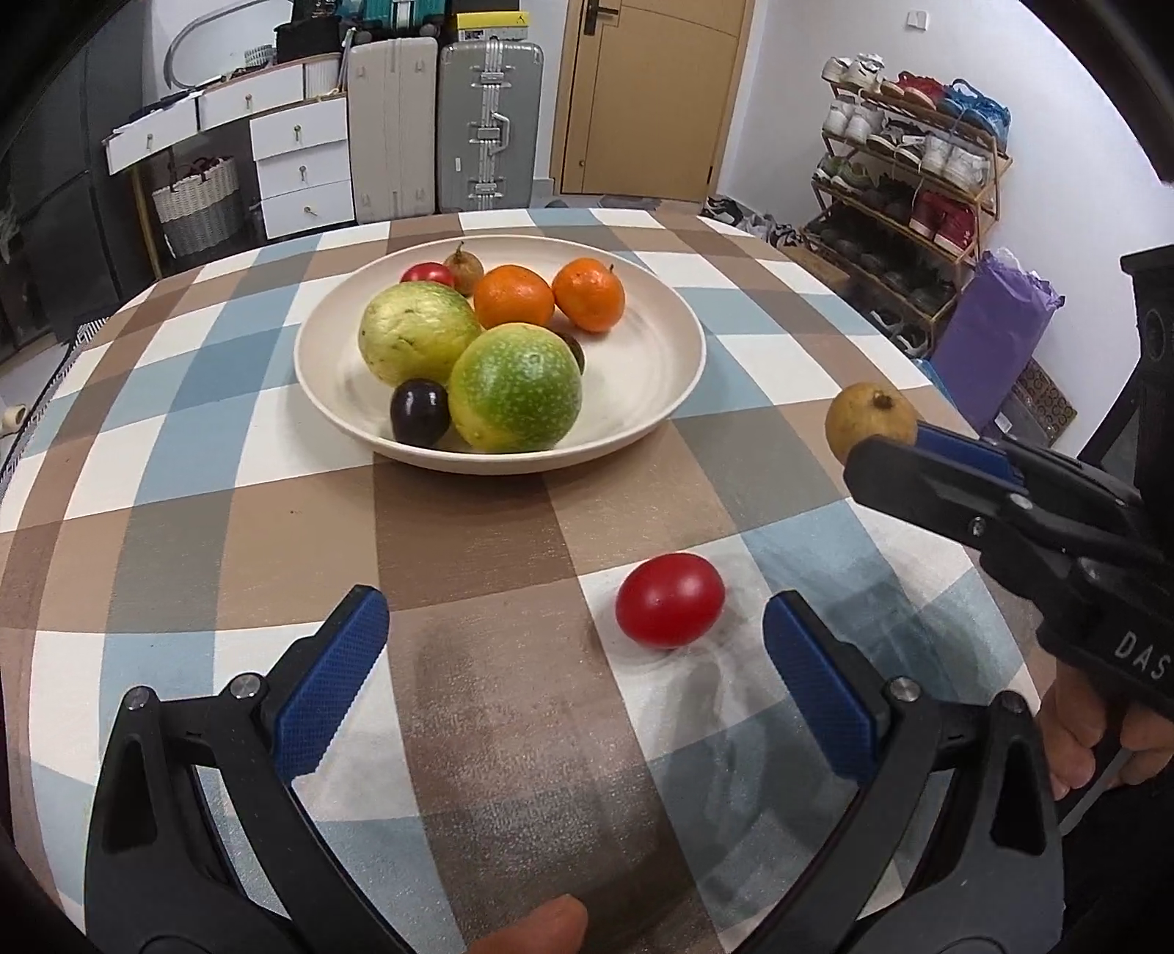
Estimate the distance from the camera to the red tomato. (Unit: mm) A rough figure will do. Approximately 116 mm.
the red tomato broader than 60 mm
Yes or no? No.
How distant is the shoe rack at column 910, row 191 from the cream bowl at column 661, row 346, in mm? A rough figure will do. Approximately 1520 mm.
